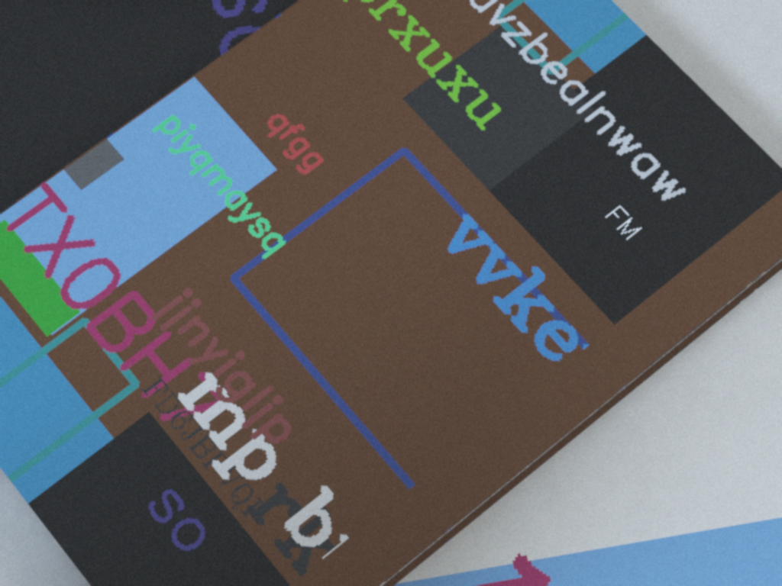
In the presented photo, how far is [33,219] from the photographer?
428mm

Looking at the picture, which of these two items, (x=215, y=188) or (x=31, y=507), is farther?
(x=215, y=188)

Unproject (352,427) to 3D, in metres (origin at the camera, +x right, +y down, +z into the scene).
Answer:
(-0.009, 0.031, 0.407)

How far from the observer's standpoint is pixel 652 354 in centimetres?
41.3

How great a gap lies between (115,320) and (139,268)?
0.014 meters

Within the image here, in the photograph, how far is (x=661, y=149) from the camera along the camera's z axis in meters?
0.432

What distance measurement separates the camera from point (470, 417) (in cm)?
40.8

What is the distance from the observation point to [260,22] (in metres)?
0.461

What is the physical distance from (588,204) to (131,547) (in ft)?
0.440

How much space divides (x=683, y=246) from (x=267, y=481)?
11.3 centimetres

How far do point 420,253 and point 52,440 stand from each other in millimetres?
96

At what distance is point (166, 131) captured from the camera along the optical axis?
0.437 metres

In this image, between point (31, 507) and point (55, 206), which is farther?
point (55, 206)

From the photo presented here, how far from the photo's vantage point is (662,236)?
42.4 centimetres

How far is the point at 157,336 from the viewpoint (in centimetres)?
41.7

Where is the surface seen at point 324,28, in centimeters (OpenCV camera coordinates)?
(-1.7, -6.6, 44.7)

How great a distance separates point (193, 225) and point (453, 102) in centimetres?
7.0

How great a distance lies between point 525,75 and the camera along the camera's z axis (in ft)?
1.446

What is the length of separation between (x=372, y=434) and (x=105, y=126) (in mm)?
110

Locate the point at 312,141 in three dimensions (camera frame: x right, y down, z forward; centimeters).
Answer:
(-1.9, -3.7, 43.5)
